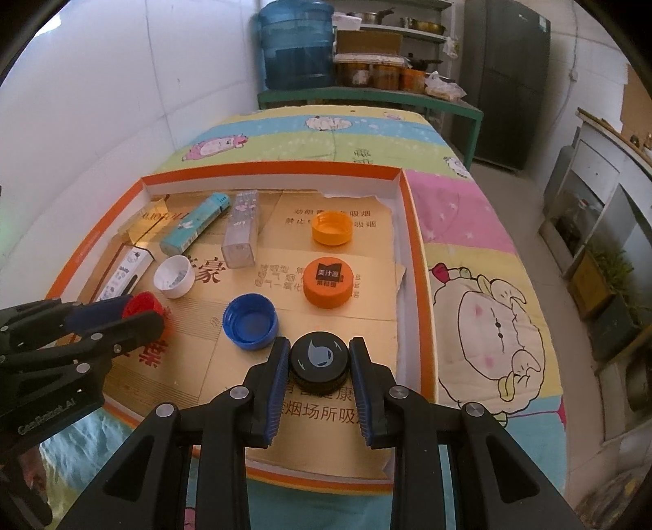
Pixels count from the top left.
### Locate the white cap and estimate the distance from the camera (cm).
(175, 276), 15.8cm

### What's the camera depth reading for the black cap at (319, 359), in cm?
11.4

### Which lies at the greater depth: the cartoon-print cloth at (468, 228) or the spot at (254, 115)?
spot at (254, 115)

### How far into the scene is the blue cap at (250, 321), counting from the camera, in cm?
13.6

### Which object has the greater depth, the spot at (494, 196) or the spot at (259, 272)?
spot at (494, 196)

